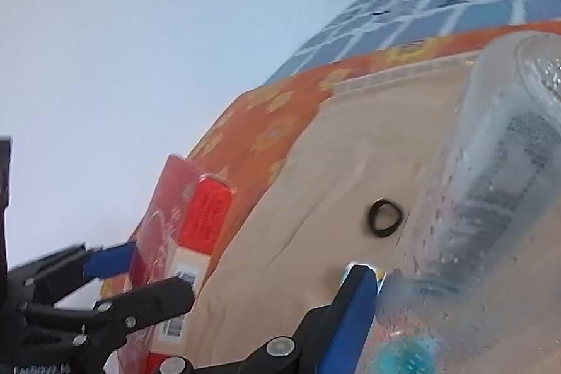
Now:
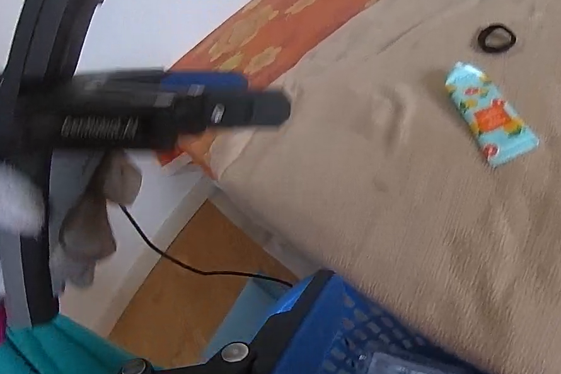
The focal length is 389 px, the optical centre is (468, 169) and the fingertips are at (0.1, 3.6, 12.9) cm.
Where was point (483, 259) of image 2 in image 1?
out of view
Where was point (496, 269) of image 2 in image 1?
out of view
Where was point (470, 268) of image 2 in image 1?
out of view
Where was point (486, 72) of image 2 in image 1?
[379, 264]
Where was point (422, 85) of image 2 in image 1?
[324, 288]
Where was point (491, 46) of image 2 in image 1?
[380, 229]
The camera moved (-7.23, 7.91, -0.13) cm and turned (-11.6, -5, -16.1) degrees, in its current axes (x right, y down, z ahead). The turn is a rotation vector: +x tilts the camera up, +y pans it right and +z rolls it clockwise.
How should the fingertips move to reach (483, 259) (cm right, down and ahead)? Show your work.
In image 1: out of view, so can't triangulate
Depth by eye ~ 22.7 cm
Right of the camera ~ 0.9 cm
Down from the camera ~ 5.4 cm
From the fingertips = (right, down, depth) - fingertips = (0.9, 5.4, 22.7) - (0.1, 3.6, 12.9) = (0.8, 1.8, 9.8) cm
Between the fingers? no
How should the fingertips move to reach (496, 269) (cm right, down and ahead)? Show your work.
In image 1: out of view, so can't triangulate
Depth by eye ~ 22.1 cm
Right of the camera = (x - centre x) * depth / focal length = (496 - 468) * 22.1 / 389 = 1.6 cm
Down from the camera = (y - centre y) * depth / focal length = (269 - 169) * 22.1 / 389 = 5.7 cm
From the fingertips = (right, down, depth) - fingertips = (1.6, 5.7, 22.1) - (0.1, 3.6, 12.9) = (1.5, 2.1, 9.2) cm
Between the fingers? no
